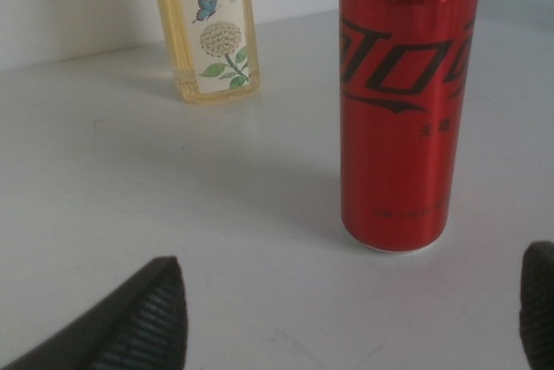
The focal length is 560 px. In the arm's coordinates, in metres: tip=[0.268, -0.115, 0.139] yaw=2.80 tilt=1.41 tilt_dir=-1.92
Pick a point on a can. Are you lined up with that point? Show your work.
Can: at (408, 92)
Spot straight below the gripper: below the image
Error right in the image ≈ 0.025 m
Error up in the image ≈ 0.119 m
Image right, in the arm's axes = (cos(yaw), sin(yaw)) = (cos(2.80), sin(2.80)) = (-0.942, 0.335)
Image up, in the arm's axes = (-sin(yaw), cos(yaw)) = (-0.335, -0.942)
Move = error right × image right + error up × image up = 0.025 × (-0.942, 0.335) + 0.119 × (-0.335, -0.942) = (-0.063, -0.104) m
New position = tip + move = (0.268, -0.115) + (-0.063, -0.104) = (0.205, -0.219) m
Length of the move = √((-0.063)² + (-0.104)²) = 0.122 m
Lined up (within 0.02 m)? 0.122 ≥ 0.02, so no
